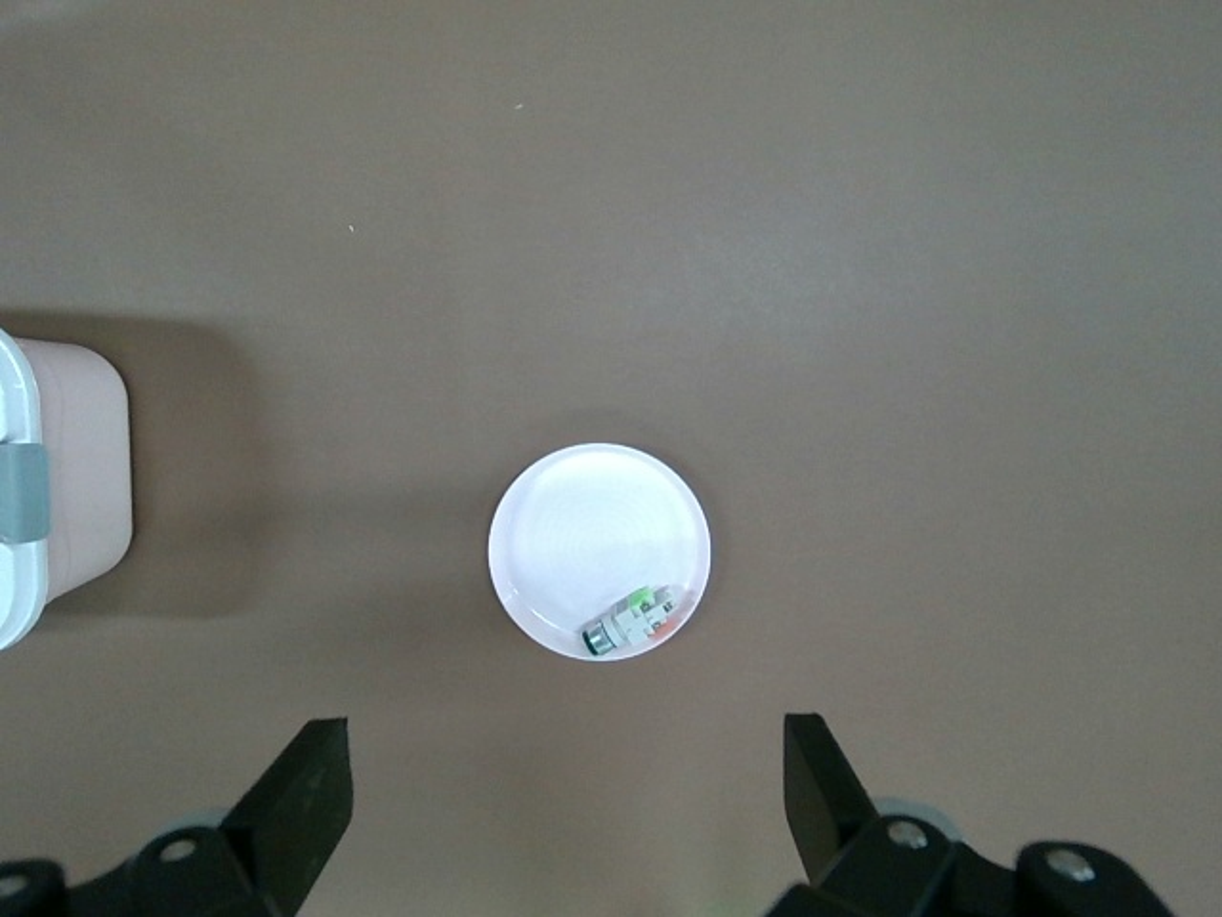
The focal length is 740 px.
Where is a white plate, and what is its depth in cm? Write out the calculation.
Pixel: (596, 524)
Opposite edges: (489, 552), (709, 552)
Apparent size = 709 - 489 = 220 px
Actual size: about 18.4 cm
Depth = focal length * actual size / apparent size = 740 * 18.4 / 220 = 61.9 cm
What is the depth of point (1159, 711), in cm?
63.8
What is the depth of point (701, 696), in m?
0.645
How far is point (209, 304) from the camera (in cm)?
61.3
